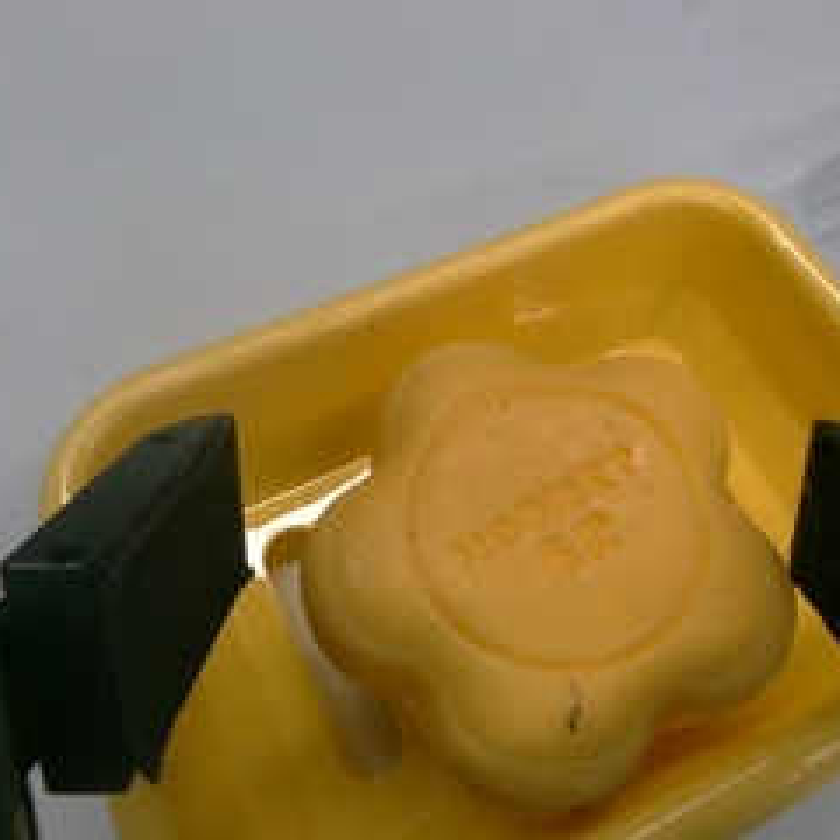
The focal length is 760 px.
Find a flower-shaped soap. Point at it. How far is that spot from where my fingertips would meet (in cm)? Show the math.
Where the fingertips would meet: at (509, 470), depth ≈ 11.4 cm
Flower-shaped soap: at (544, 579), depth ≈ 9.2 cm
Ahead = object depth - fingertip depth = 9.2 - 11.4 = -2.2 cm
Right of the fingertips ≈ 0.2 cm
Down from the fingertips ≈ 1.2 cm
Total distance = sqrt(ahead^2 + right^2 + down^2) = sqrt((-2.2)^2 + 0.2^2 + 1.2^2) = 2.5 cm
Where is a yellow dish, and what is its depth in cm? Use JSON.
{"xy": [670, 271], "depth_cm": 14.2}
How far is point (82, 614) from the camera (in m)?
0.063
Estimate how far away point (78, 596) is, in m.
0.063
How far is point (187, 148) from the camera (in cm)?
18.6
